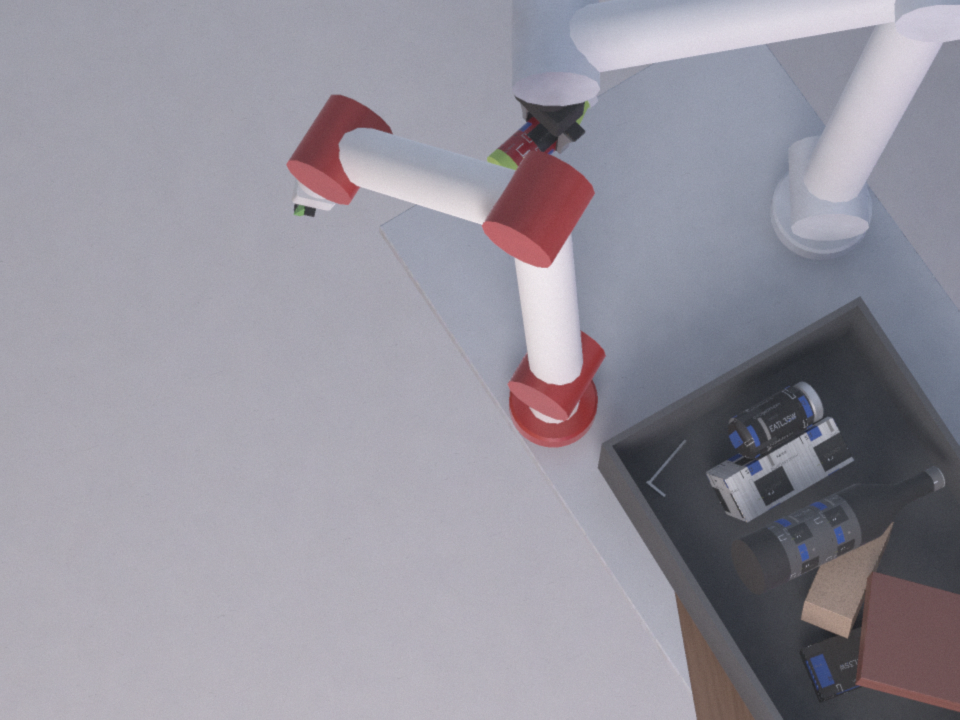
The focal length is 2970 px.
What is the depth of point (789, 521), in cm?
378.4
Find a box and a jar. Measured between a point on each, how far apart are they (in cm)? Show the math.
Box: at (843, 587), depth ≈ 383.7 cm
Jar: at (775, 420), depth ≈ 384.8 cm
Offset in the image plane ≈ 23.3 cm
Depth offset = 384.8 - 383.7 = 1.1 cm
Distance = sqrt(offset in the image plane^2 + depth offset^2) = sqrt(23.3^2 + 1.1^2) = 23.3 cm
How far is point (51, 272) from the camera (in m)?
4.930
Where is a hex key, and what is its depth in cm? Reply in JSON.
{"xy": [662, 468], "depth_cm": 396.6}
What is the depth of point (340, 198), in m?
3.549
